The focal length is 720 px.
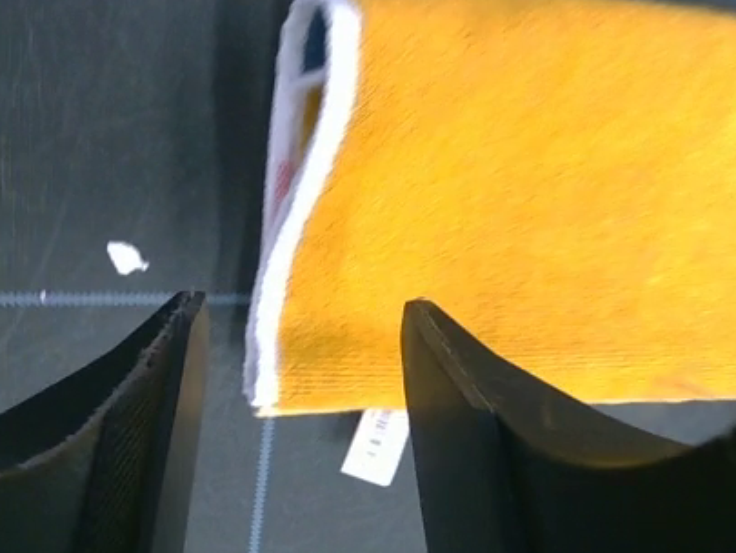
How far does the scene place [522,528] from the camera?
0.070m

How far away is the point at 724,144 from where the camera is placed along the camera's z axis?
0.228 m

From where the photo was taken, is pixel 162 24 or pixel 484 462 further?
pixel 162 24

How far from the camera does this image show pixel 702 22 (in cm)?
21.0

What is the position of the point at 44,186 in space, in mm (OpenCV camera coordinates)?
(-82, -23, 175)

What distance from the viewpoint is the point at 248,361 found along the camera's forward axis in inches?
7.55

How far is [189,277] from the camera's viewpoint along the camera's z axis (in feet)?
0.650

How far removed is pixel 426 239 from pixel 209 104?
69 millimetres

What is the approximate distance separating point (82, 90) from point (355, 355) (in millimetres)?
100

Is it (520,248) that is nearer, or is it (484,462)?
(484,462)

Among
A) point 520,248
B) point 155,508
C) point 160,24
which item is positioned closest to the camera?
point 155,508

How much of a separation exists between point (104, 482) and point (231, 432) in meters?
0.146

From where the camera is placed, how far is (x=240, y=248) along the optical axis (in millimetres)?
201

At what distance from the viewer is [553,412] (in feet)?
0.288

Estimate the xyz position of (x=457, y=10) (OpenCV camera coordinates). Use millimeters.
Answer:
(22, -67, 177)

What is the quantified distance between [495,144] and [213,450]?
0.124 m

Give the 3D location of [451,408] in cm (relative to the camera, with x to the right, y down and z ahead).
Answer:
(1.1, 1.8, 10.0)

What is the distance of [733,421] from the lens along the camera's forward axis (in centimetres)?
30.5

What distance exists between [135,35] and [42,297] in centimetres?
7.3

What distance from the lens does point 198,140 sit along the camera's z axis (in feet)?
0.609

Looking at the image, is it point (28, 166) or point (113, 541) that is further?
point (28, 166)

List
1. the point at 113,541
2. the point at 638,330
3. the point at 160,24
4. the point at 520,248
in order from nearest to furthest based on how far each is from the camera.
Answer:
the point at 113,541 < the point at 160,24 < the point at 520,248 < the point at 638,330

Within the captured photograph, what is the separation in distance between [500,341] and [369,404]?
0.046 meters
